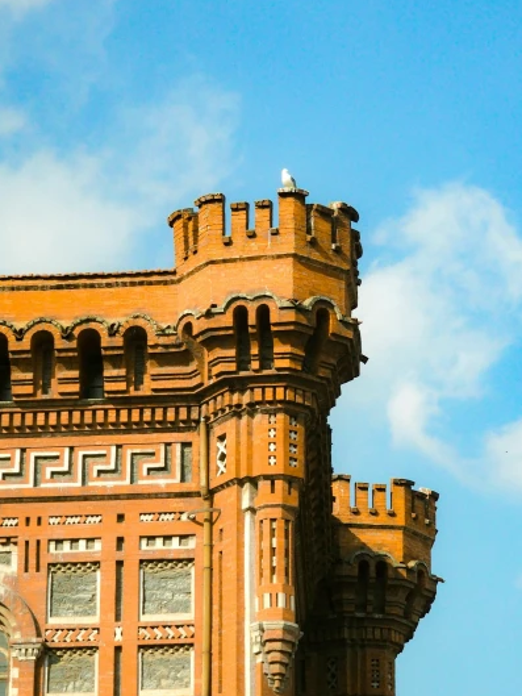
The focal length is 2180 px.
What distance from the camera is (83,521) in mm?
31422

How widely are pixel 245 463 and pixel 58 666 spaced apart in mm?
3858

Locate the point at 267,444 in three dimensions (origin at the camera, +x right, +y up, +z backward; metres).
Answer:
(0.09, -1.36, -30.85)

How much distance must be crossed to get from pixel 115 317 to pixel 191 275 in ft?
4.23

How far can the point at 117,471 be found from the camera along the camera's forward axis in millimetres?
31674

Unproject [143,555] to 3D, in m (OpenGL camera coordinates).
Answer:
(-1.66, -2.95, -31.04)

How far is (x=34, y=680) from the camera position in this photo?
3044cm

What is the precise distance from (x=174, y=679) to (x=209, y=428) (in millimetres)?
3697

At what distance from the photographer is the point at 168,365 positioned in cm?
3198

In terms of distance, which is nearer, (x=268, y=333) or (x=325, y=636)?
(x=268, y=333)

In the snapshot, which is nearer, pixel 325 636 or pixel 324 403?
pixel 324 403

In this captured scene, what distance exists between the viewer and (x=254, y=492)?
30691mm

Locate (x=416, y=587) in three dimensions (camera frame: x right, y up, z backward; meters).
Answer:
(3.08, -4.75, -43.26)

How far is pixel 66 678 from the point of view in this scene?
30518 millimetres

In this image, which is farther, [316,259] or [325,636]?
[325,636]

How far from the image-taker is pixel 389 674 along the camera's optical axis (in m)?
42.7

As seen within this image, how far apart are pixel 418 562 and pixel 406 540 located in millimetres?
520

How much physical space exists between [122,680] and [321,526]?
25.9 feet

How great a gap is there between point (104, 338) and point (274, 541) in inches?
160

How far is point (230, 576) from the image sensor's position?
99.3 feet

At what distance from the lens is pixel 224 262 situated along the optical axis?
3165 cm
